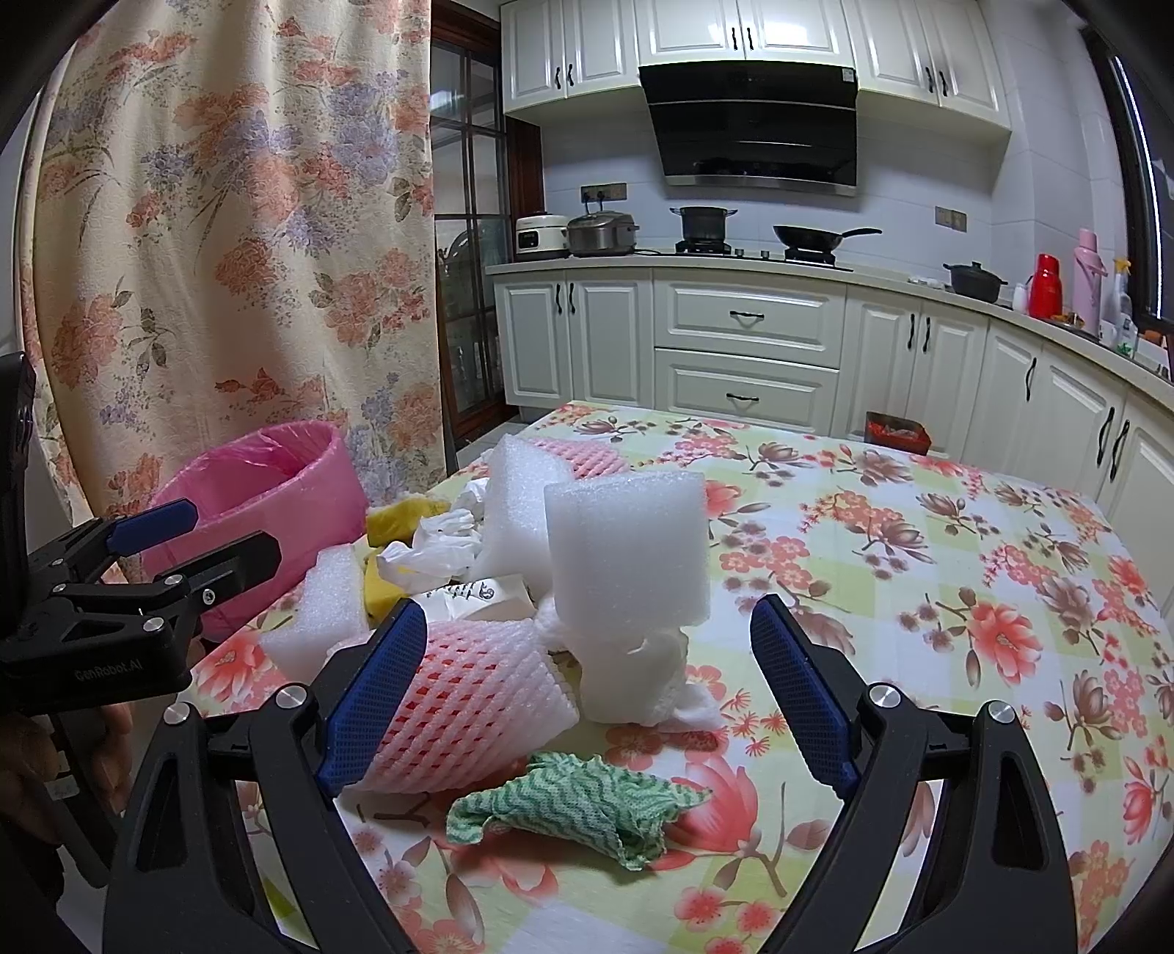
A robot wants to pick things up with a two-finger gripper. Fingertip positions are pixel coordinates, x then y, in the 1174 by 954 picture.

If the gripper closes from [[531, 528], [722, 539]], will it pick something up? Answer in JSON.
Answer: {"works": true}

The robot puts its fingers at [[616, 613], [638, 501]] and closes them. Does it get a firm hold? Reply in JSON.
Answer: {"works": true}

